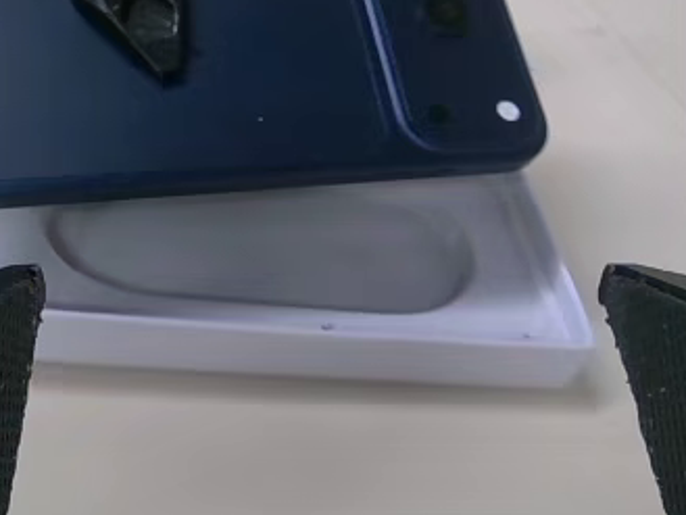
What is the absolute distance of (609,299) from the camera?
104 millimetres

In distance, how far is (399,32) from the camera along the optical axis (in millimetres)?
218

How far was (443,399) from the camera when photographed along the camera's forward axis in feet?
0.743

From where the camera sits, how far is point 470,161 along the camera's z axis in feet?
0.702

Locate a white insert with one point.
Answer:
[263, 259]

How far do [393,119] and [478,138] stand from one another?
0.023 meters

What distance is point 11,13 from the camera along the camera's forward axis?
7.48 inches

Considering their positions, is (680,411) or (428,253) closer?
(680,411)

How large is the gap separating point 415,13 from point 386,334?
8.6 centimetres

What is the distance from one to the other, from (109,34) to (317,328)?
3.64 inches

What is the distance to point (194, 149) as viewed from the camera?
0.187 metres

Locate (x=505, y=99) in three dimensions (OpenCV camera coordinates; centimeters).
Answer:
(4.3, -4.2, 22.2)

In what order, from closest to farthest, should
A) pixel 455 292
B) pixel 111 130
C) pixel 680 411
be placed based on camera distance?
pixel 680 411, pixel 111 130, pixel 455 292

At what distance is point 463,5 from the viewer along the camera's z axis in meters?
0.228

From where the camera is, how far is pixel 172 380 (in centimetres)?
20.7

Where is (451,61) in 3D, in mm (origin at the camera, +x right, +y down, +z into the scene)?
(28, -52, 221)

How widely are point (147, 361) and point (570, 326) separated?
123 mm
